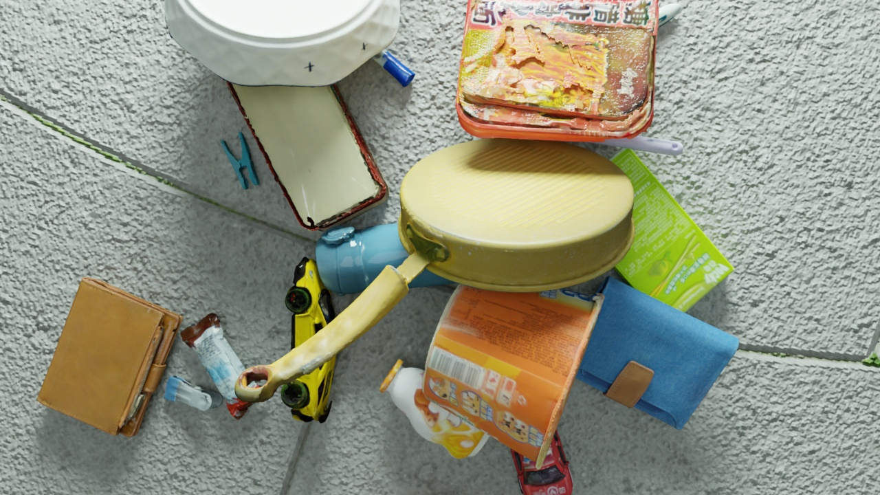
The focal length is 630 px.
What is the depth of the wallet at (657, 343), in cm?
58.8
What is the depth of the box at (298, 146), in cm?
58.4
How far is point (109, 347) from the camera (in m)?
0.605
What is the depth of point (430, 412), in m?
0.564
